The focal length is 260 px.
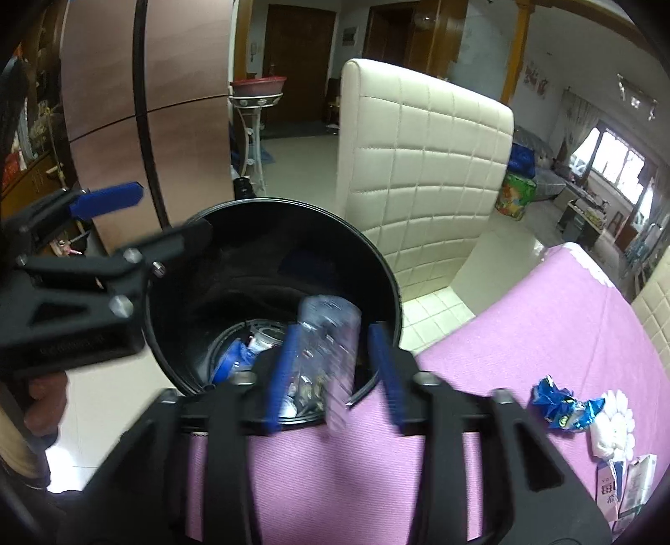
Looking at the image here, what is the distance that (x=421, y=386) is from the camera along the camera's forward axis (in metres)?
0.07

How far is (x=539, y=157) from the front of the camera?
9.953 feet

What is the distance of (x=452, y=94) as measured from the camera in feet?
1.04

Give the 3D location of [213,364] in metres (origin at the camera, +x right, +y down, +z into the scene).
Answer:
(-0.164, 0.128, 0.305)

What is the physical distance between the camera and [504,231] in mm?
1950

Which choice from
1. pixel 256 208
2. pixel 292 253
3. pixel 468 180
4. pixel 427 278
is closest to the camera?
pixel 256 208

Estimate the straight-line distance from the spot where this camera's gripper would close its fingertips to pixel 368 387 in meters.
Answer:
0.06

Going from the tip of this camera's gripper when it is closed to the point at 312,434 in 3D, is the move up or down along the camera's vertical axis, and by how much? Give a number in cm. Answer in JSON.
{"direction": "down", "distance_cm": 6.7}

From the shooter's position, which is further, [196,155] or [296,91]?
[296,91]

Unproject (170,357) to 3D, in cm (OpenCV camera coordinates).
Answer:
(-12.5, 6.7, 15.9)

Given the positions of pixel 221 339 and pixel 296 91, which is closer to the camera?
pixel 221 339

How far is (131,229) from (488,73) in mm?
3172

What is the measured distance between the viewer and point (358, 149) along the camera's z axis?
299 millimetres

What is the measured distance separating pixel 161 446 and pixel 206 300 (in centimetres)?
27.7

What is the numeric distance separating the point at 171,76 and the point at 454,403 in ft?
4.18

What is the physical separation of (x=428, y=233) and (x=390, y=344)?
420 mm

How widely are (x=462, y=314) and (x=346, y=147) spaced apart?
531 millimetres

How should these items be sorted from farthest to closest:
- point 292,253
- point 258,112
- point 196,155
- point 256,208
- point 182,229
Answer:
point 258,112 > point 196,155 > point 292,253 > point 256,208 > point 182,229

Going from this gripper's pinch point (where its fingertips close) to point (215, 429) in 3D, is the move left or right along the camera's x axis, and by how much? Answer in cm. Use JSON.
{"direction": "left", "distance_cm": 3.3}

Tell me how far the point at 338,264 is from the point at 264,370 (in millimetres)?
206

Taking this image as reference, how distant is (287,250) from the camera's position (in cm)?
29.8

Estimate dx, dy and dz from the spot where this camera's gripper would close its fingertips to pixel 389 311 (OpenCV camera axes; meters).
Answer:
(0.047, 0.000, 0.093)

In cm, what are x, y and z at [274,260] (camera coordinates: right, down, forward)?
(-7.2, -1.1, 30.6)

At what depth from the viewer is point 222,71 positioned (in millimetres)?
787

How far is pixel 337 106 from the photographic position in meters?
3.24

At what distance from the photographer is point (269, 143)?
271.8 cm

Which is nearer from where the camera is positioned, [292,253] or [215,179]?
[292,253]
